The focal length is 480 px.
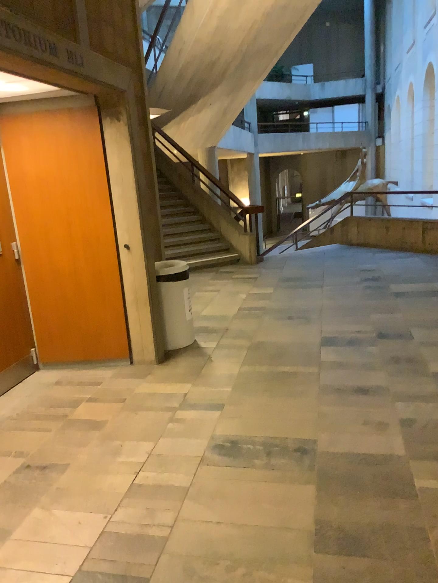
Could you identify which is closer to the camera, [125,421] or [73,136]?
[125,421]

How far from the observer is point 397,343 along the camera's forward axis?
3.90 meters

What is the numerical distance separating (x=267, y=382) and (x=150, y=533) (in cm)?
154

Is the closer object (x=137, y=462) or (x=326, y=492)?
(x=326, y=492)

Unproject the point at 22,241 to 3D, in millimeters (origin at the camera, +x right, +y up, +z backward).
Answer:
(-1531, 343, -3797)

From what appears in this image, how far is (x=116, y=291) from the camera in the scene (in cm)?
387

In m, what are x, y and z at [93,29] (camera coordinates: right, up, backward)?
(-0.96, 1.97, -3.73)

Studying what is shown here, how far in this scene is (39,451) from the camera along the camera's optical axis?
9.14 ft

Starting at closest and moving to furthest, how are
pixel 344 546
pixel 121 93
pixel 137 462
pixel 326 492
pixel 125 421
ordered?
pixel 344 546 → pixel 326 492 → pixel 137 462 → pixel 125 421 → pixel 121 93

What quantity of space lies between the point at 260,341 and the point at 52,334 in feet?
5.74

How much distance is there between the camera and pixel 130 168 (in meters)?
3.61

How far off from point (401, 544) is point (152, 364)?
2413 millimetres

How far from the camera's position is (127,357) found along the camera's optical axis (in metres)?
3.98

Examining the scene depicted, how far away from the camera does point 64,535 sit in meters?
2.09

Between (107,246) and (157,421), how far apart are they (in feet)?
4.84

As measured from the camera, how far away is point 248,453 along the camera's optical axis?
2586mm

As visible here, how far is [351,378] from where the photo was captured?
133 inches

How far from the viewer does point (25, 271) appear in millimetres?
3854

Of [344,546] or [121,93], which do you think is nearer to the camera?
[344,546]

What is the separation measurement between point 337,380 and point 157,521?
1.69m

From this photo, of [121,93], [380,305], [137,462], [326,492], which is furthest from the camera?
[380,305]

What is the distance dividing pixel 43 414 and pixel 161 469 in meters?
1.12

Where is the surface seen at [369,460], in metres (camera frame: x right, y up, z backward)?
(0.76, -0.88, -2.44)
